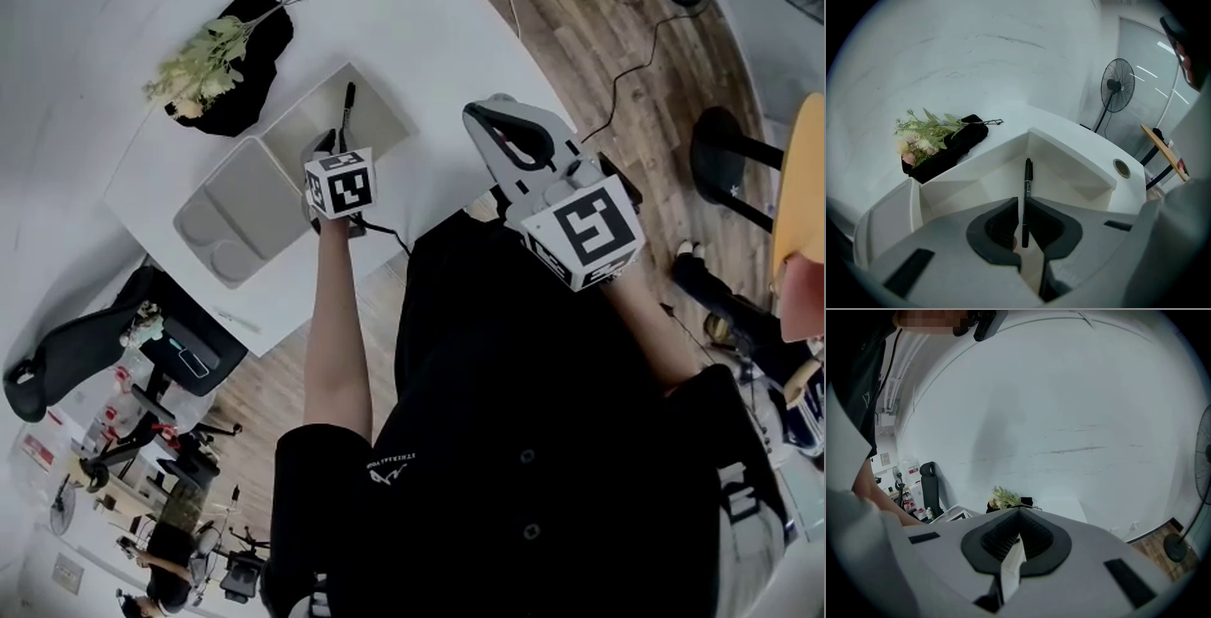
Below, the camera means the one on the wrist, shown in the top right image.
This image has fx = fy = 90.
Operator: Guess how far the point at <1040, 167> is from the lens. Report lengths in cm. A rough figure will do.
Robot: 18 cm
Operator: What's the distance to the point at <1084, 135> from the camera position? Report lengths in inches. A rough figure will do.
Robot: 11 in
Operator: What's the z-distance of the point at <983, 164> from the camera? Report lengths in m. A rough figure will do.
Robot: 0.15 m
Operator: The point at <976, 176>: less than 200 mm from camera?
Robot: yes
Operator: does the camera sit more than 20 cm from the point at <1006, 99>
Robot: yes
